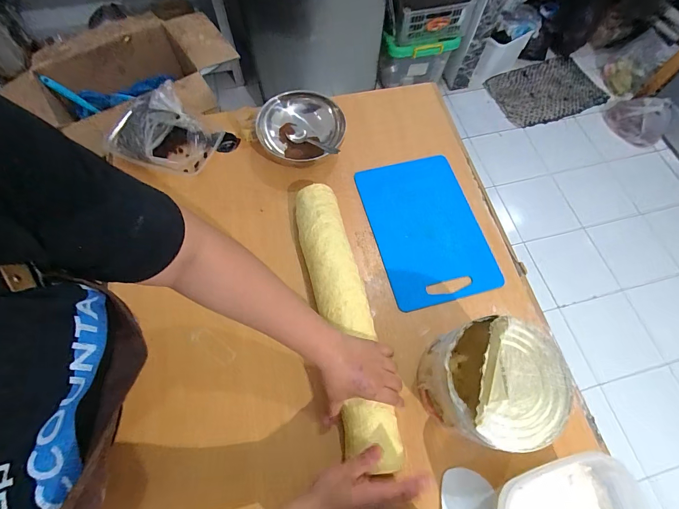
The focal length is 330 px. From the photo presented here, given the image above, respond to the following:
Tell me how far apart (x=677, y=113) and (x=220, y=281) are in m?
2.06

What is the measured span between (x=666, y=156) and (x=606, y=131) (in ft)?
0.89

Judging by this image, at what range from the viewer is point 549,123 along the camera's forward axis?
164.3cm

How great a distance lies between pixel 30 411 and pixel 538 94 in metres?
2.12

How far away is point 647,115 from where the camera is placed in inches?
59.47

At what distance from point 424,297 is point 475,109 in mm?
1455

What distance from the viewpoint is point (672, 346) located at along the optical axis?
1.24m

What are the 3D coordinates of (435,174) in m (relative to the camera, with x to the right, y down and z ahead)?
(0.194, -0.161, 0.669)

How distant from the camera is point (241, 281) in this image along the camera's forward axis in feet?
1.22

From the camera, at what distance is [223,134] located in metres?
0.67

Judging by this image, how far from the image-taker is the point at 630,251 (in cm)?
138.7

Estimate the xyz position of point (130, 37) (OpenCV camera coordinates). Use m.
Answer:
(-0.530, -0.550, 0.837)

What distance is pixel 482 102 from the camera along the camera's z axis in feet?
5.50

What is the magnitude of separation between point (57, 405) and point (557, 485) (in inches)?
21.62

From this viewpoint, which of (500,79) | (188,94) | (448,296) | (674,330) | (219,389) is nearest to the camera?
(219,389)

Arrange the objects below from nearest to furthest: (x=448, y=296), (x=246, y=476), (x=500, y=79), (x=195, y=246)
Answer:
(x=195, y=246) < (x=246, y=476) < (x=448, y=296) < (x=500, y=79)

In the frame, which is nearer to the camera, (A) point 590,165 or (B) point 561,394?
(B) point 561,394

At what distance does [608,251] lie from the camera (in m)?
1.40

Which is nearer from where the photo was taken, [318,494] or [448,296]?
[318,494]

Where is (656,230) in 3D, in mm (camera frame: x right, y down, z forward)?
(1354, -105, 1415)

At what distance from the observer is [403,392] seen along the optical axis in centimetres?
50.2

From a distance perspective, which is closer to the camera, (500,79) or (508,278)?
(508,278)

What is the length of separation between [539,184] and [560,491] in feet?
4.56
